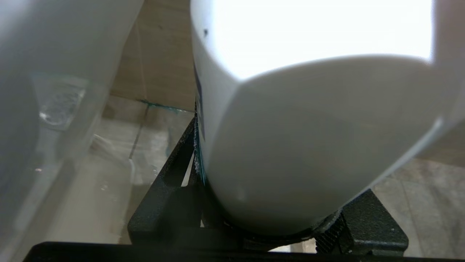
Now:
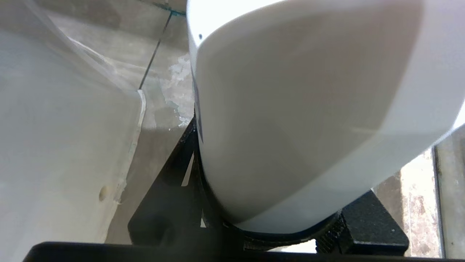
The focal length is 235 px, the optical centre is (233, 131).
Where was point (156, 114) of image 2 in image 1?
[142, 174]
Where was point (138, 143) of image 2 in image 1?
[131, 195]
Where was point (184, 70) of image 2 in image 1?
[160, 143]
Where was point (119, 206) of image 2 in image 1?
[120, 238]
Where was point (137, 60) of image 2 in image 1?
[127, 139]
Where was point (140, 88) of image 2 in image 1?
[130, 157]
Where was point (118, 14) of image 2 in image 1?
[112, 108]
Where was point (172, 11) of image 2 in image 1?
[149, 104]
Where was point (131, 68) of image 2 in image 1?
[123, 145]
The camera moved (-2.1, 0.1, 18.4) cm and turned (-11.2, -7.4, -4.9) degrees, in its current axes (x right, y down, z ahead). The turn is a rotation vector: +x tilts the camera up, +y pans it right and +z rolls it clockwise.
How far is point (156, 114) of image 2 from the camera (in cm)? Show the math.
In image 1: (142, 174)
Lens distortion: small
Without the rotation = (142, 174) rotated by (11.2, 7.4, 4.9) degrees = (175, 121)
Parallax in x = 175 − 156 = 19 px
Pixels from centre = 175 − 233 = -58 px
Depth = (focal length × move right − pixels from centre × move ahead) / parallax = (235 × (-2.1) − (-58) × 18.4) / 19 = (-493.5 − (-1067.2)) / 19 = 573.7 / 19 = 30.2 cm
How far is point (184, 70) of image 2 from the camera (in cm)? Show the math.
In image 1: (160, 143)
Lens distortion: small
Without the rotation = (160, 143) rotated by (11.2, 7.4, 4.9) degrees = (193, 92)
Parallax in y = 92 − 70 = 22 px
Pixels from centre = 92 − 131 = -39 px
Depth = (focal length × move down − pixels from centre × move ahead) / parallax = (235 × 0.1 − (-39) × 18.4) / 22 = (23.5 − (-717.6)) / 22 = 741.1 / 22 = 33.7 cm
